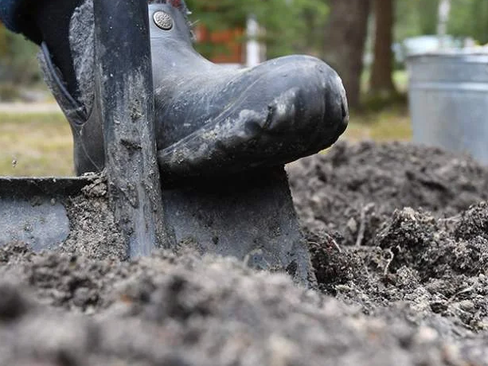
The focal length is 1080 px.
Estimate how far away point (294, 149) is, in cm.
84.3
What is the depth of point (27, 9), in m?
1.120
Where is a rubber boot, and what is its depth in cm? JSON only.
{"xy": [205, 99], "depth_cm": 89.1}
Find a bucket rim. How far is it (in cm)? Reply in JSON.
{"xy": [478, 56], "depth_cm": 219.8}
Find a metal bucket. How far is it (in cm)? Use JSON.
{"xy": [478, 103], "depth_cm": 223.5}
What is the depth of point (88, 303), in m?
0.744
